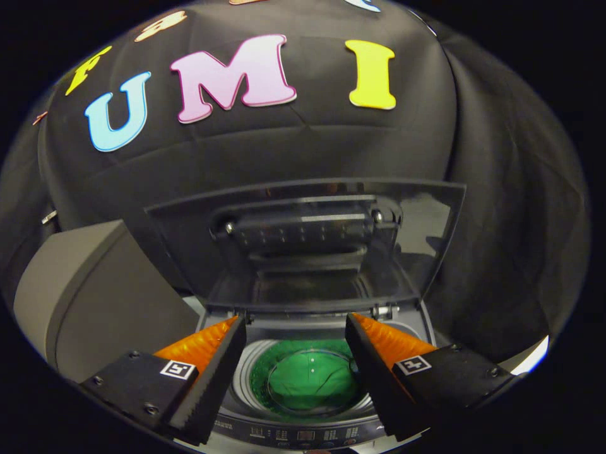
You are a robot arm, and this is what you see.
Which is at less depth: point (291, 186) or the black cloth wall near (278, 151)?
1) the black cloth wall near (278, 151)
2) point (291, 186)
2
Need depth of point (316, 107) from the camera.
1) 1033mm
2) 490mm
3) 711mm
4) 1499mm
2
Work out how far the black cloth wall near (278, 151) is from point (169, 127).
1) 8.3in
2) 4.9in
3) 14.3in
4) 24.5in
3
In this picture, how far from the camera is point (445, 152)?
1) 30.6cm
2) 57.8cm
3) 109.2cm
2
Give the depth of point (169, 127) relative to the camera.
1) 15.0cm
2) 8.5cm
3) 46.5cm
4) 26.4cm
3
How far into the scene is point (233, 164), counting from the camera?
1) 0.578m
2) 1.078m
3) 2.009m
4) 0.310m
1
